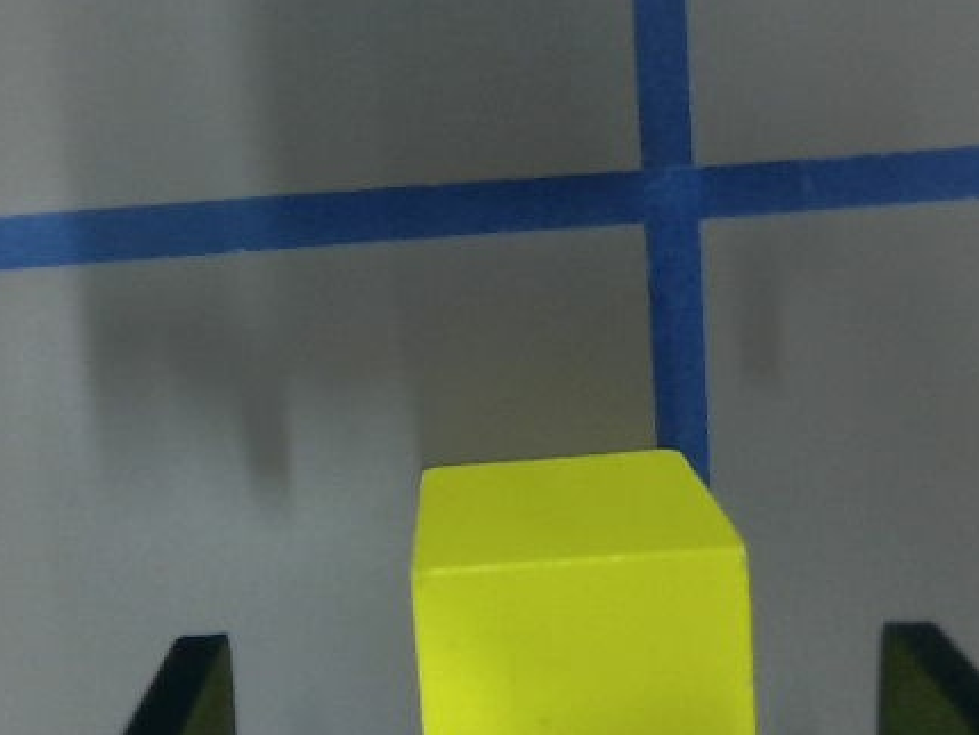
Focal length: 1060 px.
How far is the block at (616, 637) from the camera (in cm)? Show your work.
Real size ≈ 4.9 cm
Opposite edges: (417, 646), (750, 631)
Size in the image = √((750 - 417)² + (646 - 631)²) = 333 px
Depth = focal length · real size / size in the image = 1060 · 4.9 / 333 = 15.6 cm
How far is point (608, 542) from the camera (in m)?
0.160
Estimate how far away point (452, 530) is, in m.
0.170
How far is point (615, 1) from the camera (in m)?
0.194
